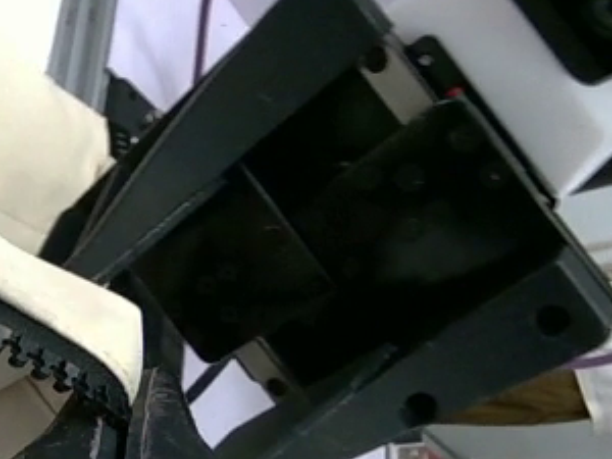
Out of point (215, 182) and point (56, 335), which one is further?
point (215, 182)

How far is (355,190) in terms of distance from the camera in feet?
0.624

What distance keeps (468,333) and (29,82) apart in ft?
1.014

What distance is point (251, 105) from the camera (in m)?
0.174

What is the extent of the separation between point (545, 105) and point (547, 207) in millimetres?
22

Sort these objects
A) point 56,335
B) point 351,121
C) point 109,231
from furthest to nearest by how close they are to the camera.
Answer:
point 351,121 > point 109,231 > point 56,335

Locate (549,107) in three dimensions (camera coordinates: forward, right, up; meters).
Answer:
(0.185, 0.051, 0.026)

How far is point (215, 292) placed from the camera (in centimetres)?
20.7

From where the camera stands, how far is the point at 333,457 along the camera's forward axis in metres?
0.176

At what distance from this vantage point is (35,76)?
41.5 centimetres

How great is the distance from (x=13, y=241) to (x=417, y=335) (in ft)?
0.822

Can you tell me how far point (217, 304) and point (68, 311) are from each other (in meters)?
0.094

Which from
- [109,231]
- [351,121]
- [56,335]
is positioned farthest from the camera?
[351,121]

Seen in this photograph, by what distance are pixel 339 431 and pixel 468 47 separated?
88mm

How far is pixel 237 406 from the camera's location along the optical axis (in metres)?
0.578

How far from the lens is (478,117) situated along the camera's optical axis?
18.1 centimetres

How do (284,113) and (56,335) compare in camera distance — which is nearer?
(56,335)

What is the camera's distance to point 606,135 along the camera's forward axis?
0.601 feet

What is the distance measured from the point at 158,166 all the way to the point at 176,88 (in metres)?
0.450

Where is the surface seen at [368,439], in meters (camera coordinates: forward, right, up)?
(0.179, 0.013, -0.047)

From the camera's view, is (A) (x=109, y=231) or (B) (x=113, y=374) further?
(A) (x=109, y=231)

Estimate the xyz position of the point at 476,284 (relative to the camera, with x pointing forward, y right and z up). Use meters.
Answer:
(0.187, 0.037, -0.013)

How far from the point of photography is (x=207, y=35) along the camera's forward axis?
2.154 ft
